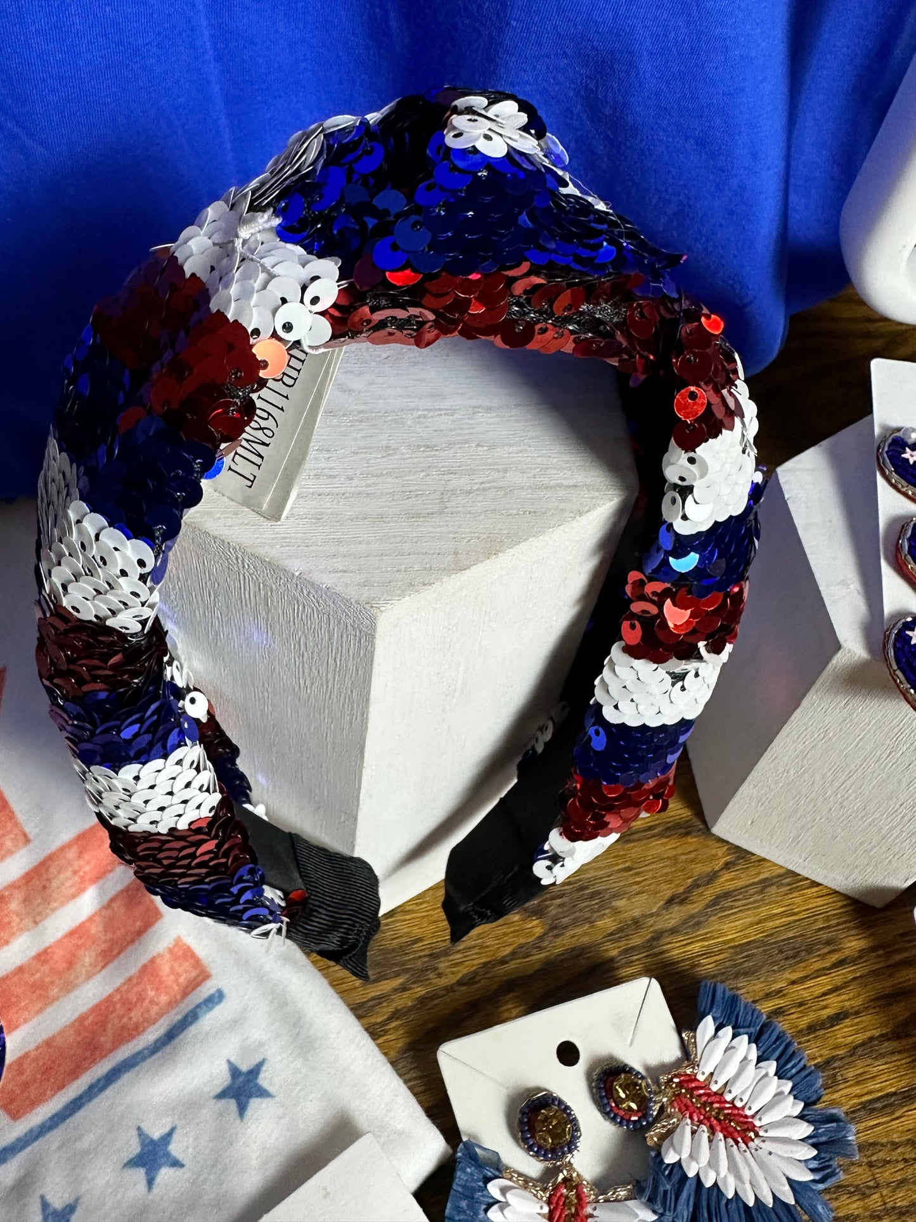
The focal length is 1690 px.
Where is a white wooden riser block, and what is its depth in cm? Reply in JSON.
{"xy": [407, 594], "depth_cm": 32.4}
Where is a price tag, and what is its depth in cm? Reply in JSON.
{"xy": [279, 435], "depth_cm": 33.5}
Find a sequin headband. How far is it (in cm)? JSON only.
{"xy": [191, 395], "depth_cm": 28.8}
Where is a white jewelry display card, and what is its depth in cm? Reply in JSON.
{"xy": [540, 1067], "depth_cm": 40.2}
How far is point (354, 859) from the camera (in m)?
0.402
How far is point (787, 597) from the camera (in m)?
0.411
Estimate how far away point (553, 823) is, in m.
0.388
